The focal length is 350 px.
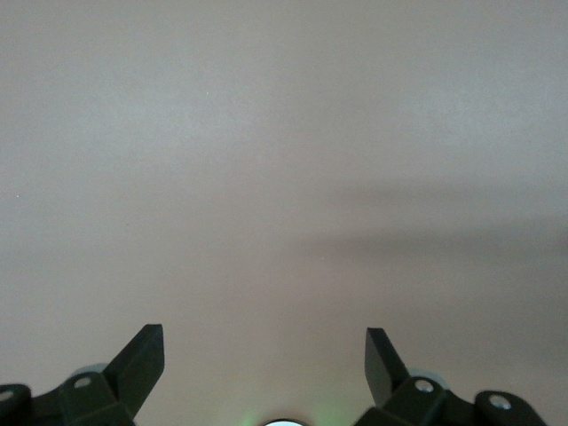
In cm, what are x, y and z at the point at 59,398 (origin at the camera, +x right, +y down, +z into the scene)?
(-6.6, 5.3, 9.9)

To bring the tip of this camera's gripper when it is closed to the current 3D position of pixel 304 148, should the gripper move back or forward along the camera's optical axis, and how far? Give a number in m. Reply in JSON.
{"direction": "forward", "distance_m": 0.431}

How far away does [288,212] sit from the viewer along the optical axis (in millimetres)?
616

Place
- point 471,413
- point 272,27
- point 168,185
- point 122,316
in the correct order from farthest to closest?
1. point 122,316
2. point 168,185
3. point 272,27
4. point 471,413

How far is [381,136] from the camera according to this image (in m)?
0.593

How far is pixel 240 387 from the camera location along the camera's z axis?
68.2 centimetres

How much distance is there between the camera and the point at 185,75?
0.570m

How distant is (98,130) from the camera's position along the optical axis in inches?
23.05

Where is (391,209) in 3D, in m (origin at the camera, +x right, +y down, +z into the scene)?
(0.189, -0.012, 0.617)

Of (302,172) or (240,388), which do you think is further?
(240,388)

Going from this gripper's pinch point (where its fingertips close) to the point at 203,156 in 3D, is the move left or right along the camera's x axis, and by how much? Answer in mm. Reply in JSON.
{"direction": "left", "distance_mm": 134}

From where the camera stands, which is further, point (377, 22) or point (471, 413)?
point (377, 22)

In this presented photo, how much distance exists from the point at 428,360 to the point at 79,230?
27.82 inches

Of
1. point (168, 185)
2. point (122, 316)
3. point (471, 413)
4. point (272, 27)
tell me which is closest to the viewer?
point (471, 413)

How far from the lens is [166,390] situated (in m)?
0.682

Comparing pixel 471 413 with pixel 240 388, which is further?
pixel 240 388

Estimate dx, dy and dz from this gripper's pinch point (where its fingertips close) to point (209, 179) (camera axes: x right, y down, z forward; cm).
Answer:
(-12.6, -12.7, 43.9)

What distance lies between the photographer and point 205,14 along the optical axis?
0.553m

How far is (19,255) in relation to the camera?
2.052 feet

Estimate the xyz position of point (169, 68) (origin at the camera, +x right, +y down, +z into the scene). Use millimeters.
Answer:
(-196, -246, 568)

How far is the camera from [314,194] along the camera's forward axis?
0.610 meters

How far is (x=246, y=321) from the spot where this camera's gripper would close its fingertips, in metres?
0.514

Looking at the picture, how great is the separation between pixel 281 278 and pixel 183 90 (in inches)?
14.57

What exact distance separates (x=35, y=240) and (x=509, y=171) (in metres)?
0.864

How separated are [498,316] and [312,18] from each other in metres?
0.641

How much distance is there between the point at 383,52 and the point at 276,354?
57.9 cm

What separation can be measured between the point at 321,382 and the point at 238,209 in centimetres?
38.2
